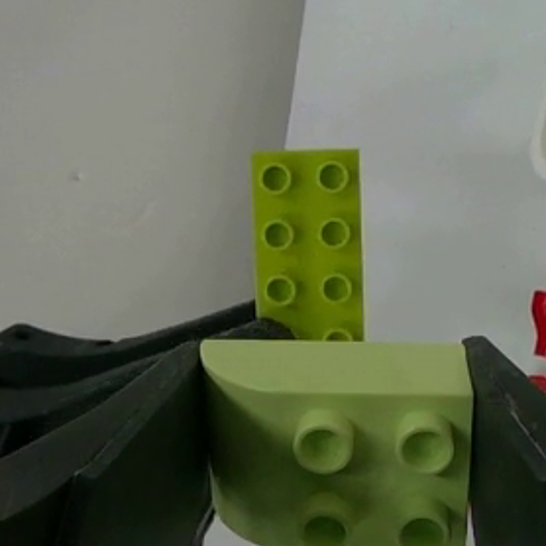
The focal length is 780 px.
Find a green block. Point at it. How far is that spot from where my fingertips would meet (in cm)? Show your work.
Where the fingertips would meet: pixel (337, 355), depth ≈ 14.9 cm
Green block: pixel (336, 440), depth ≈ 12.4 cm
Ahead = object depth − fingertip depth = 12.4 − 14.9 = -2.5 cm
Right of the fingertips ≈ 0.1 cm
Down from the fingertips ≈ 1.0 cm
Total distance = √(ahead² + right² + down²) = √((-2.5)² + 0.1² + 1.0²) = 2.7 cm
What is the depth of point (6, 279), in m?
0.672
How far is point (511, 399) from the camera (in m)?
0.110
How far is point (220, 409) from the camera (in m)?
0.126
